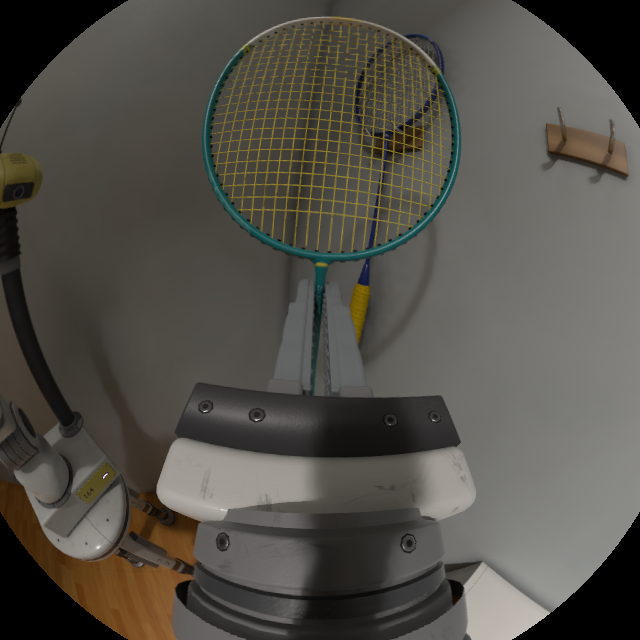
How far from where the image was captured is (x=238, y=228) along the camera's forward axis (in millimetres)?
526

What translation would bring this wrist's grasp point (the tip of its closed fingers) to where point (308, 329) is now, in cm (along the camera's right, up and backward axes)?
(-0.5, -2.7, 5.8)

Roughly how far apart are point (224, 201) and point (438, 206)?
0.149 m

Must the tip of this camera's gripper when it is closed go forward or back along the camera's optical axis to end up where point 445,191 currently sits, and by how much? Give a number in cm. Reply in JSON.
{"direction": "back", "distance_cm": 4.0}

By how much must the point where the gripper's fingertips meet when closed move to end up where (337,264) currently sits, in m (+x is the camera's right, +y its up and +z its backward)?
(0.037, 0.093, -0.287)

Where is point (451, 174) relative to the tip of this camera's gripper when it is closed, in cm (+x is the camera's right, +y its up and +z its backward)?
(9.9, 8.6, 4.4)

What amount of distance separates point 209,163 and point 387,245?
0.455ft

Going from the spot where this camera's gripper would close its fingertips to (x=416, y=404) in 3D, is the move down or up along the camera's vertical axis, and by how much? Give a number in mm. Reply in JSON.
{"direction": "down", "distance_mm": 48}

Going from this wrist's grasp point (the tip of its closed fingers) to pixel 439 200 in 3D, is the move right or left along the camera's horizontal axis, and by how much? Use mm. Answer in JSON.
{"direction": "right", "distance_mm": 87}

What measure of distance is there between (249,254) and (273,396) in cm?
57.6

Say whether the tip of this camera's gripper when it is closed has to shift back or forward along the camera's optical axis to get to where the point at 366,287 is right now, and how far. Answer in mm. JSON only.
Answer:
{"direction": "forward", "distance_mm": 172}

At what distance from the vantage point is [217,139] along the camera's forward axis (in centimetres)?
38.8

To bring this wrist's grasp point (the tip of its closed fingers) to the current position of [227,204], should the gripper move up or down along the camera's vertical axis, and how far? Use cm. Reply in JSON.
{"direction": "up", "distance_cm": 5.6}

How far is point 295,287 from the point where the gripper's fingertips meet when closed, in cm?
48.3

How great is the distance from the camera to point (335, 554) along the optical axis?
0.80 inches

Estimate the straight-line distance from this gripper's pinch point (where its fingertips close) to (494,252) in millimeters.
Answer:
205

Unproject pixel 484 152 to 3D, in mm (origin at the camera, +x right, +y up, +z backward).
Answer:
(196, 200, -163)

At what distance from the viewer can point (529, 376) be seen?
6.48 inches

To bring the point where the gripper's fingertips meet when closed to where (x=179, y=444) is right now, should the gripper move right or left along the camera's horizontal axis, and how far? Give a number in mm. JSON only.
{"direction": "left", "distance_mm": 34}

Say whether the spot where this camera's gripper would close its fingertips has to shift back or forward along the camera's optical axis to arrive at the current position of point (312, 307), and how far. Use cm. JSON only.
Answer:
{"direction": "back", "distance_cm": 3.9}
